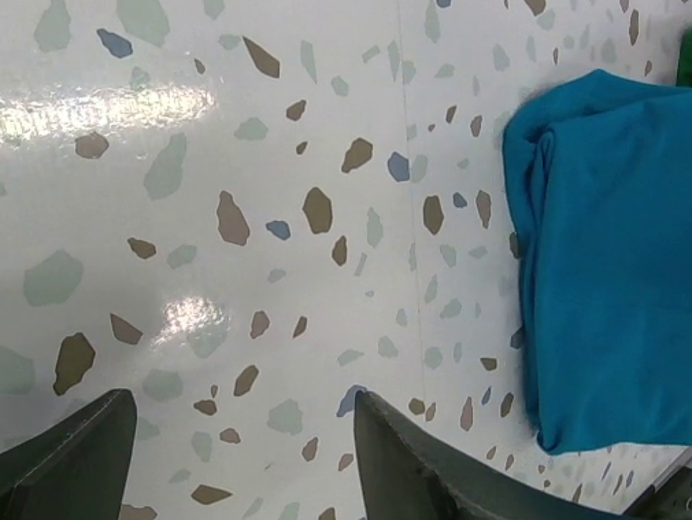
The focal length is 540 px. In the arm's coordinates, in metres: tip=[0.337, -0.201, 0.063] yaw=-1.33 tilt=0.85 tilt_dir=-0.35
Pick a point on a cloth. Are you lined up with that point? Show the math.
Cloth: pixel (602, 154)
Going straight down, the gripper lands at: (168, 360)
Gap right in the image ≈ 0.235 m
Gap up in the image ≈ 0.086 m
Image right, in the arm's axes = (cos(yaw), sin(yaw)) = (cos(-1.33), sin(-1.33)) = (0.238, -0.971)
Image up, in the arm's axes = (-sin(yaw), cos(yaw)) = (0.971, 0.238)
Move = gap right × image right + gap up × image up = 0.235 × (0.238, -0.971) + 0.086 × (0.971, 0.238) = (0.139, -0.208) m
New position = tip + move = (0.337, -0.201) + (0.139, -0.208) = (0.476, -0.409) m
Length of the move = √(0.139² + (-0.208)²) = 0.250 m
Lined up (within 0.02 m)? 0.250 ≥ 0.02, so no
